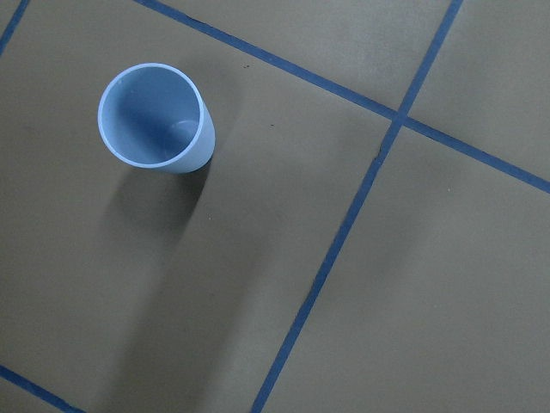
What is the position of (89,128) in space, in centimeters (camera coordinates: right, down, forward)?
(-18.7, -7.7, 40.0)

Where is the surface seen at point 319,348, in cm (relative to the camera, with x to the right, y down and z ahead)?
(4.1, 13.7, 37.9)

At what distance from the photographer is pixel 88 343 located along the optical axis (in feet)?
1.271

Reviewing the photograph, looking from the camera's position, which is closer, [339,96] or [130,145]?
[130,145]

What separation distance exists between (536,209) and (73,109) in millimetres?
465

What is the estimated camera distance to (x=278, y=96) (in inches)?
15.53

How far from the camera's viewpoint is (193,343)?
384mm

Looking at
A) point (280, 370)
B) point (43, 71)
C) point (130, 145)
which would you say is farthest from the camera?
point (43, 71)

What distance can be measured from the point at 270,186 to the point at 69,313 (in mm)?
234

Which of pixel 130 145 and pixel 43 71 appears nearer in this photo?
pixel 130 145

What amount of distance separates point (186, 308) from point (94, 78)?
0.249m

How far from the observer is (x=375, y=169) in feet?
1.267

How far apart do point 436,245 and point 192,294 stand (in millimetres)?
240

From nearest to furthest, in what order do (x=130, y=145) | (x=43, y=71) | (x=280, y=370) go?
(x=130, y=145), (x=280, y=370), (x=43, y=71)

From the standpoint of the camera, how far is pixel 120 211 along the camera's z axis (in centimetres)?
39.4

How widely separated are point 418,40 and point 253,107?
0.177 m

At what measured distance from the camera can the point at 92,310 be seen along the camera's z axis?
38.9 centimetres

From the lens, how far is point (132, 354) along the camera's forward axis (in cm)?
38.5

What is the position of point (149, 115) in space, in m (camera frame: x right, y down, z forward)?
(-0.117, -0.083, 0.368)

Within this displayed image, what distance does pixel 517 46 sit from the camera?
388 millimetres

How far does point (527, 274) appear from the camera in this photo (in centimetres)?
37.6

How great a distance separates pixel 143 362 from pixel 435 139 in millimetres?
355
